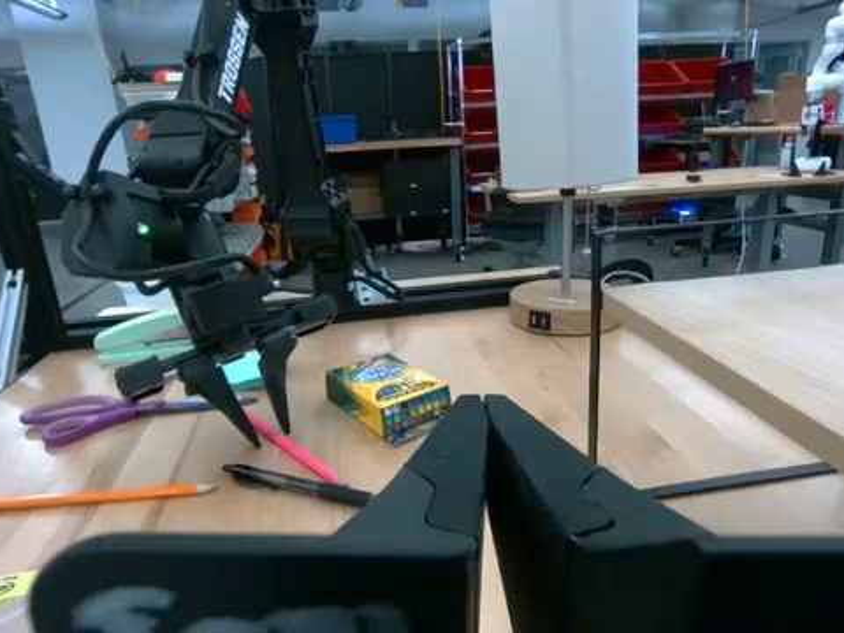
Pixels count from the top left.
[request] Which of the pink pen located at (287, 445) or the orange pencil located at (32, 502) does not have the other one to its right, from the camera's view?
[reply] the pink pen
[request] If the pink pen located at (287, 445) and the orange pencil located at (32, 502) got mixed up and traded places, where would the pink pen located at (287, 445) sit relative to the orange pencil located at (32, 502) afterward, left or right?
[reply] left
[request] Should a person facing the camera turn right to look at the black pen located at (259, 477)?
[reply] yes
